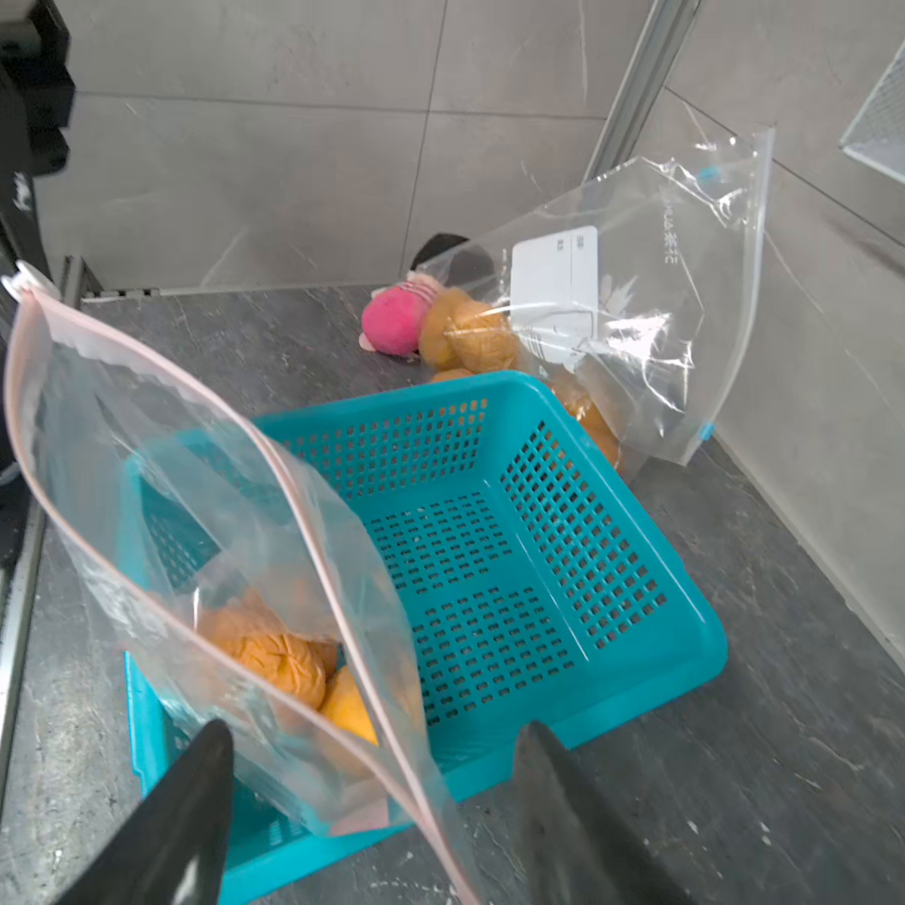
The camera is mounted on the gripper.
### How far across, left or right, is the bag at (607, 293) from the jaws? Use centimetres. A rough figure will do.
Right by 19cm

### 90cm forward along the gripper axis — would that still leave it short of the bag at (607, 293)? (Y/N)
N

